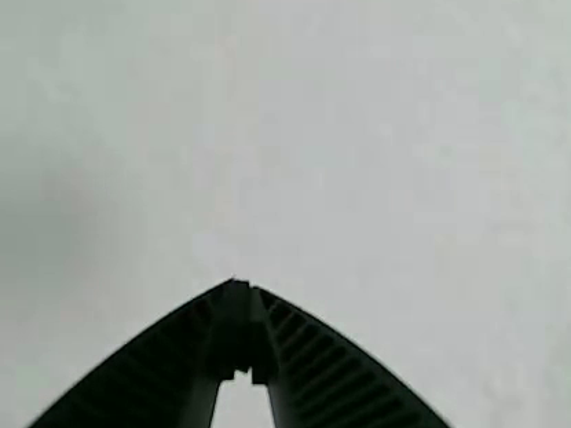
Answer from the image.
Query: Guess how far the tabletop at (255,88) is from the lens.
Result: 20.2 centimetres
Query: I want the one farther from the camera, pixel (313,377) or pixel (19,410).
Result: Pixel (19,410)
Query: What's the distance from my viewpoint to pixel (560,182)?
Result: 20.1 centimetres
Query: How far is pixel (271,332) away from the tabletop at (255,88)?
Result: 10.8 centimetres
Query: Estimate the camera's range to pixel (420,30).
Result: 20.1 centimetres
